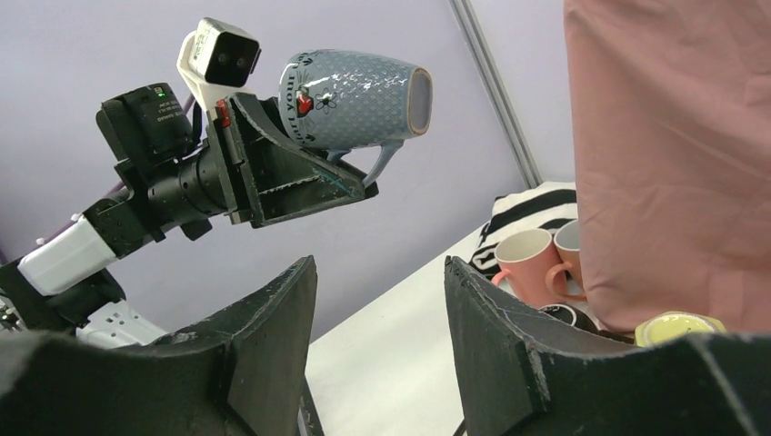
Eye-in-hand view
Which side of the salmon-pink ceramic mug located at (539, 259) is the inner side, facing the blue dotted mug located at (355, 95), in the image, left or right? left
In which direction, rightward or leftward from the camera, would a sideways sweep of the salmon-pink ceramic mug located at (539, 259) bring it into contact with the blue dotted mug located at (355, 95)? leftward
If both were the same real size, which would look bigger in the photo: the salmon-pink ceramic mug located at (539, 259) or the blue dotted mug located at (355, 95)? the blue dotted mug
